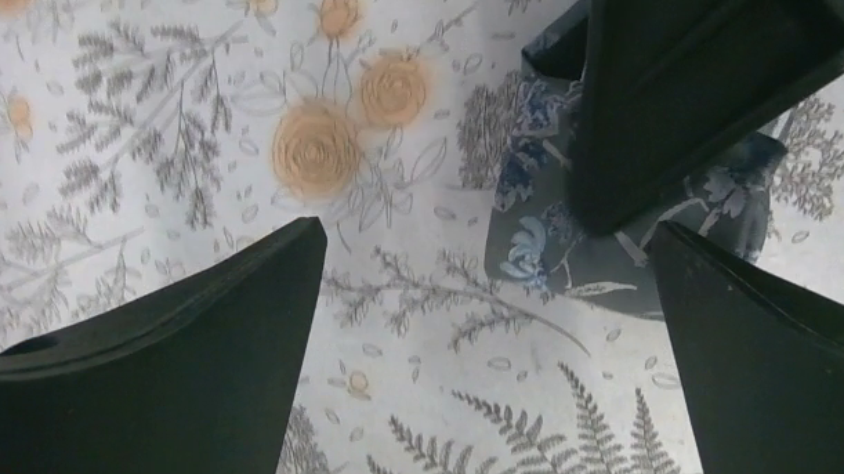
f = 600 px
How far in front of the tool tip does the floral cloth at 235,3 sit along the gripper's pointing direction, ignoring sideways offset?
A) 11.6 inches
B) 5.0 inches
C) 7.6 inches
D) 17.7 inches
B)
With respect to the gripper, is the floral cloth at 235,3 located on the left or on the right?
A) right
B) left
B)
